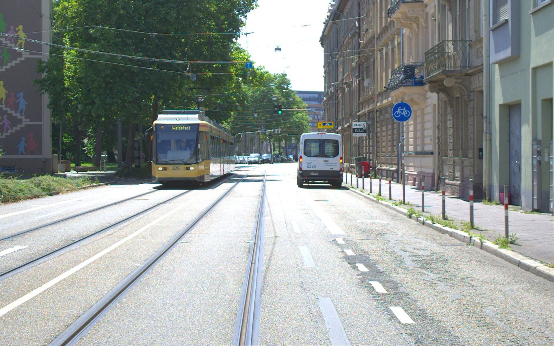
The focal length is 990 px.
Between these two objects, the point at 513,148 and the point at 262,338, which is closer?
the point at 262,338

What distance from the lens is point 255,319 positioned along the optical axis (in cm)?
944

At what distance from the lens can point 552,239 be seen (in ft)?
55.8

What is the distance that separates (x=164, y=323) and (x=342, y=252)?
704cm

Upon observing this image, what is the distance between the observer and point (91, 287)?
11.2m

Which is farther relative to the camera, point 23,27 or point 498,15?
point 23,27

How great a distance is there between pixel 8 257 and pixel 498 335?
8.24 m

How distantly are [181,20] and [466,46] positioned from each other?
86.2 ft

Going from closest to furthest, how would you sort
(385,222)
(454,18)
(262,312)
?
(262,312) → (385,222) → (454,18)

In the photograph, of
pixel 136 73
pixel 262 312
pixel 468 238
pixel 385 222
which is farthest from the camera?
pixel 136 73

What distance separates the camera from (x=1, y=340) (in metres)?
8.06

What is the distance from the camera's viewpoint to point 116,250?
15.5 m

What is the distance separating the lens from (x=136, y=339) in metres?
8.29

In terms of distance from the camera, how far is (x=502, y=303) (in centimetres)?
1062

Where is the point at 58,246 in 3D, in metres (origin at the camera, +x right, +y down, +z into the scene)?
(-3.57, 1.27, 16.32)

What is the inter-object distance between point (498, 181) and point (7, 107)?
1638 inches

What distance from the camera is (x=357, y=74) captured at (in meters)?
79.0

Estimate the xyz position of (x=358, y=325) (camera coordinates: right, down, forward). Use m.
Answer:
(0.75, 1.40, 8.91)

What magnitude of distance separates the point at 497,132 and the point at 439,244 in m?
11.8

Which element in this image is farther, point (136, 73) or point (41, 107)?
point (41, 107)

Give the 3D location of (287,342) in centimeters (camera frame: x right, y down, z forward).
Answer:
(10, 140, 805)

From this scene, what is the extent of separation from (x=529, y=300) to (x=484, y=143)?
20766 mm

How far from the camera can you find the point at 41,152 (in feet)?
207
